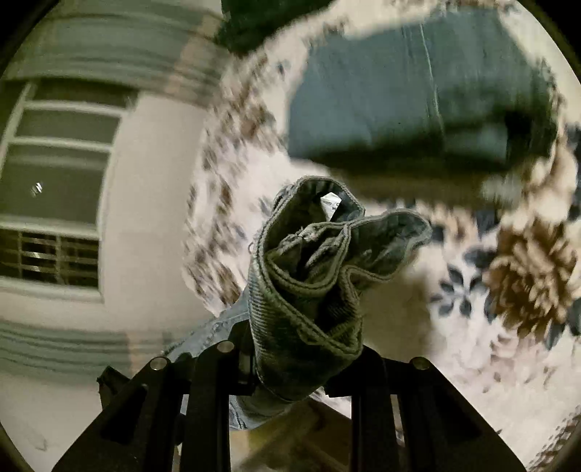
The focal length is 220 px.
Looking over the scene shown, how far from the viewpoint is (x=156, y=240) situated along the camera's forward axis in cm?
126.5

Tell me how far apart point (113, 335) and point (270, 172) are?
4.879ft

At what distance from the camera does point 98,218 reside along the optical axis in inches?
39.98

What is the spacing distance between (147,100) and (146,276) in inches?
47.12

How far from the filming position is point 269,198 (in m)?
0.506

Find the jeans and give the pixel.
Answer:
(312, 283)

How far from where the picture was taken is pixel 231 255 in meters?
0.627

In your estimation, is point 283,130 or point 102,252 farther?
point 102,252

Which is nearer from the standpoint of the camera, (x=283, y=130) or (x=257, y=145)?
(x=283, y=130)

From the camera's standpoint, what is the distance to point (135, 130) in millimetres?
1051

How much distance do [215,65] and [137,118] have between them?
693 millimetres

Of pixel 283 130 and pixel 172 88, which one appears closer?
pixel 283 130

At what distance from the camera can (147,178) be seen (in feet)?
3.864

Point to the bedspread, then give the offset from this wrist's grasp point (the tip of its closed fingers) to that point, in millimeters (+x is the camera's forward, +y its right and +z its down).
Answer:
(472, 309), offset (61, 215, 39)

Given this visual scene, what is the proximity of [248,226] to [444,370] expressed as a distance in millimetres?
520

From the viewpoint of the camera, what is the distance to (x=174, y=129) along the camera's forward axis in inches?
48.20

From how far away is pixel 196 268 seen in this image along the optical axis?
0.865m

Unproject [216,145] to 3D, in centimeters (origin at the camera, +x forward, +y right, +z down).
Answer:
(82.8, -30.3, -41.8)

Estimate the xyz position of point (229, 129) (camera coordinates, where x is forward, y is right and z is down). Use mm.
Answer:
(749, -229, -444)
